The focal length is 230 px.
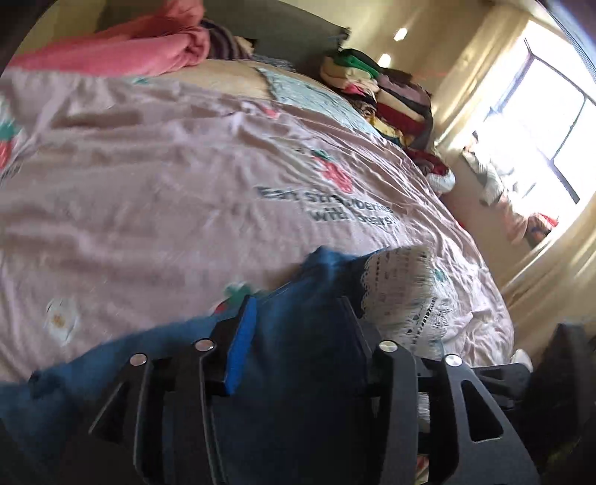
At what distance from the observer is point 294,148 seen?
36.1 centimetres

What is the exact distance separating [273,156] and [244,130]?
0.249 feet

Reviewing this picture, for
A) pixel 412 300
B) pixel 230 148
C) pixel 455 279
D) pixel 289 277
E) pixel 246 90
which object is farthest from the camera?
pixel 246 90

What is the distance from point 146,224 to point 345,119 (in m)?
0.869

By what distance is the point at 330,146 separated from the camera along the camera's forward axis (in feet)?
1.409

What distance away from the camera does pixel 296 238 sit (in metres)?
0.233

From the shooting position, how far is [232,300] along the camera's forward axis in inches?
6.51

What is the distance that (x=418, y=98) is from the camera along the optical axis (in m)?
1.441

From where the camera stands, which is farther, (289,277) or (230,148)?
(230,148)

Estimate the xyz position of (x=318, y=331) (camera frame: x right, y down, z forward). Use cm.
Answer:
(1.7, 6.3, 16.0)

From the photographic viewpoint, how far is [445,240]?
0.401m

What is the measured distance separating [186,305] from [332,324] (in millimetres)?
109

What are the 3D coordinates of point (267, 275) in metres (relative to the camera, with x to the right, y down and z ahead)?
(-0.024, 0.026, 0.192)

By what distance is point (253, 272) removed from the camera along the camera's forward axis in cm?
18.8

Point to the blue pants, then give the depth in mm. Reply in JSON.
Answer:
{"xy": [309, 336], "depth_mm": 155}

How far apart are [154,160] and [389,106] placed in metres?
1.833

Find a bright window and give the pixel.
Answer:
(540, 123)

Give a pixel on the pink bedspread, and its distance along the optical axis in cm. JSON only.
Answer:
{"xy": [168, 194], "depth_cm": 19.2}

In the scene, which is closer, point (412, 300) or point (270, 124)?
point (412, 300)

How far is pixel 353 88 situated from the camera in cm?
134.1
